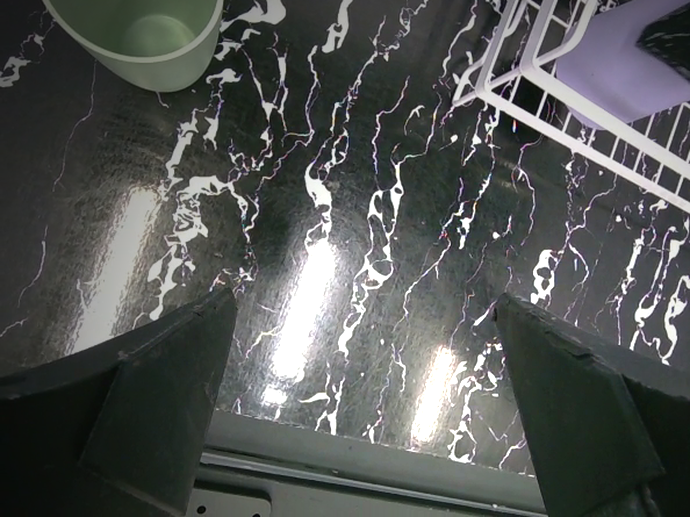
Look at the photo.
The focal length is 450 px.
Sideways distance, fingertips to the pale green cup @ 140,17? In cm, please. 15.3 left
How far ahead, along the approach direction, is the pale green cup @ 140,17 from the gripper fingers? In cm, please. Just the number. 22.0
